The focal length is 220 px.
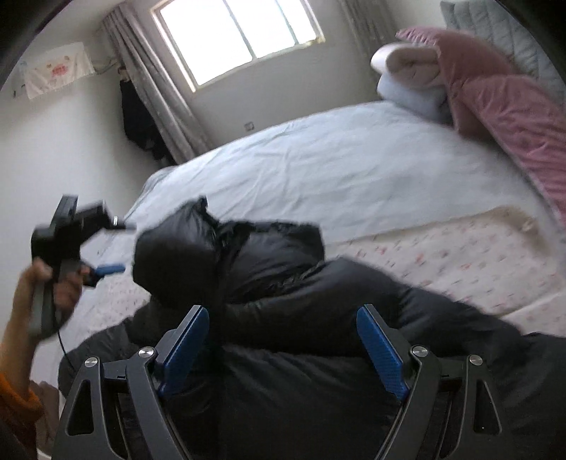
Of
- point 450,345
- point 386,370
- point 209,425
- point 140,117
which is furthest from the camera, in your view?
point 140,117

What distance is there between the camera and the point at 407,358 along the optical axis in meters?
0.065

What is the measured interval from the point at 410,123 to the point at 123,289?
1107mm

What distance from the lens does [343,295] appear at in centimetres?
17.3

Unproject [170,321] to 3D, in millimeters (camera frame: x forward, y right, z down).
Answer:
(228, -136, 87)

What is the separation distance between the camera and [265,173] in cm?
64.8

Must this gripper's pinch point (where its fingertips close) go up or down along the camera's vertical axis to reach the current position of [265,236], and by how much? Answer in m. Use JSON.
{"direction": "up", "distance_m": 0.052}

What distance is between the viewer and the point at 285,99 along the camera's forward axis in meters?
1.671

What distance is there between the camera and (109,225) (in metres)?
0.226

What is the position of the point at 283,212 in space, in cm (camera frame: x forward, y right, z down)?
(47.7, -0.1, -8.2)

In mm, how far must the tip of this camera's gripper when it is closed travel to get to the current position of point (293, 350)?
68

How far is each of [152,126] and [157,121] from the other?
0.074 metres

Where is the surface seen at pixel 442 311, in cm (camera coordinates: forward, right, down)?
(14.1, 13.2, 5.1)

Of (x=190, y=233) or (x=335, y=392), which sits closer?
(x=335, y=392)

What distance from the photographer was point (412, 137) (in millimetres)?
529

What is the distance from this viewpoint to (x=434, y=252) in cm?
27.6

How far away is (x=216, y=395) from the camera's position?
0.169m

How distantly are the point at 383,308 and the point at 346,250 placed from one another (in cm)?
19.2

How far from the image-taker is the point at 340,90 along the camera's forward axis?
1551 mm

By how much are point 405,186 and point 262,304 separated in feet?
1.275

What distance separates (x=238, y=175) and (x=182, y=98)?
162.3 centimetres

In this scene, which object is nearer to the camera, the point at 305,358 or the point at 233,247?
the point at 305,358

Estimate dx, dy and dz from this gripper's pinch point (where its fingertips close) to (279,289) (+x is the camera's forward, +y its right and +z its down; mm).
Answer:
(68, -5, 0)

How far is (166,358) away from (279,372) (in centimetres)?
11.5

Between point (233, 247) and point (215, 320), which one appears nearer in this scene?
point (215, 320)

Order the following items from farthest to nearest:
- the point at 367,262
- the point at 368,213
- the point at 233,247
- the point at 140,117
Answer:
1. the point at 140,117
2. the point at 368,213
3. the point at 367,262
4. the point at 233,247

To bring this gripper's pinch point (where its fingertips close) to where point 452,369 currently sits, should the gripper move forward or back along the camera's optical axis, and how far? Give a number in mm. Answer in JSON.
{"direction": "back", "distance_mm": 74}
